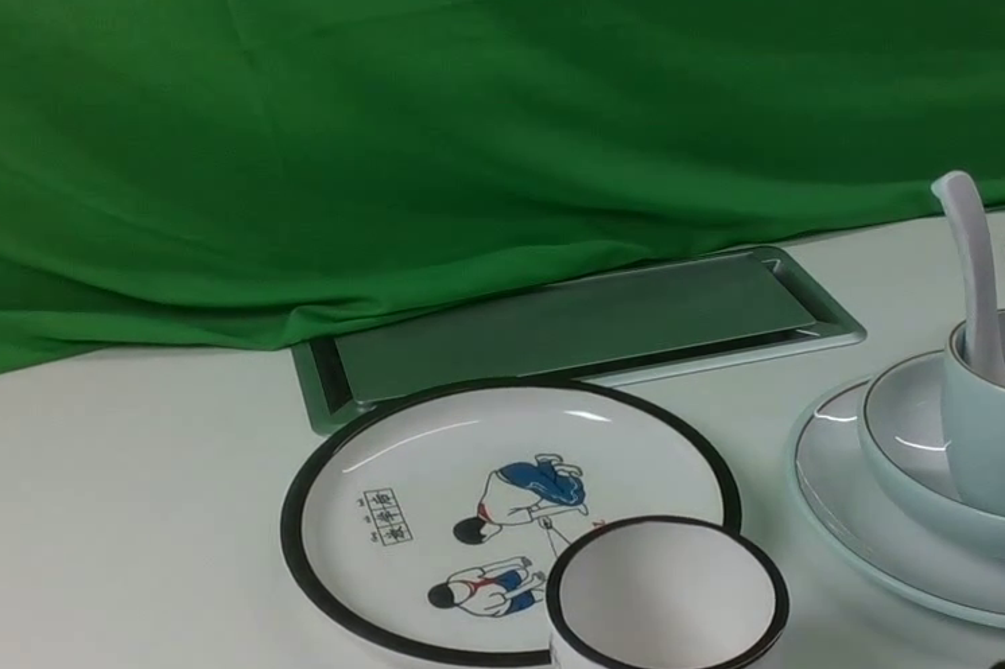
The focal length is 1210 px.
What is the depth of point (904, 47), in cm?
71.7
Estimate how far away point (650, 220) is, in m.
0.717
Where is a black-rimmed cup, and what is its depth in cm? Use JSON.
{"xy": [664, 586], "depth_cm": 41.8}
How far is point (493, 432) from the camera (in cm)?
57.1
